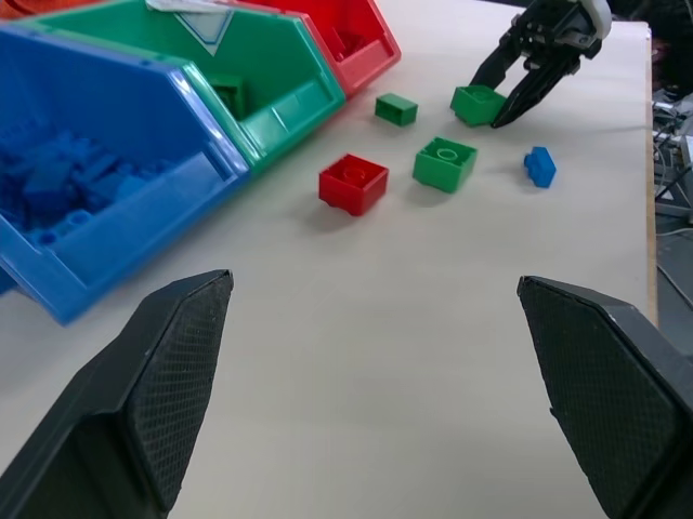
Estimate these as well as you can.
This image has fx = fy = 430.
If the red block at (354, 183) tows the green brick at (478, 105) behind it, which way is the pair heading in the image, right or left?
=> left
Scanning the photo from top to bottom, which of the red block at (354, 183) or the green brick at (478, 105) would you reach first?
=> the green brick
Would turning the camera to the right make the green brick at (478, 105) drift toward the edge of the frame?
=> no
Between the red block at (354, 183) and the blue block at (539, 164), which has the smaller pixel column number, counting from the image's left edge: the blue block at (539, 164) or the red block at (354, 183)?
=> the red block
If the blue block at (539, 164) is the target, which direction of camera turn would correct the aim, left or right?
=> right
